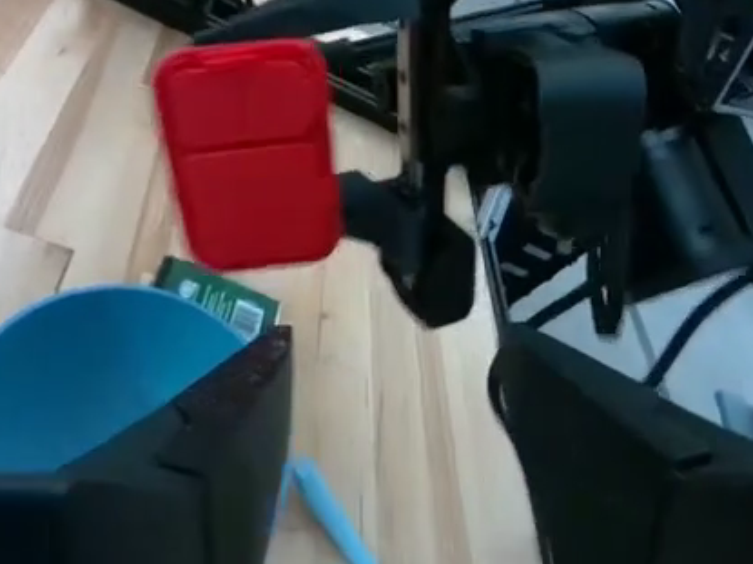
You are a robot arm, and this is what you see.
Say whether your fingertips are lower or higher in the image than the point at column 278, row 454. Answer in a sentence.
The fingertips are higher in the image.
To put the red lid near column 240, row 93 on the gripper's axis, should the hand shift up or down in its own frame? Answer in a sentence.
Move up.
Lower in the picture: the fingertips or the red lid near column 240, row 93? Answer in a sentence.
The fingertips are lower in the picture.
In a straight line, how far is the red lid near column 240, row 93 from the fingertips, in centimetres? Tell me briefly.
About 8.4cm from the red lid near column 240, row 93.
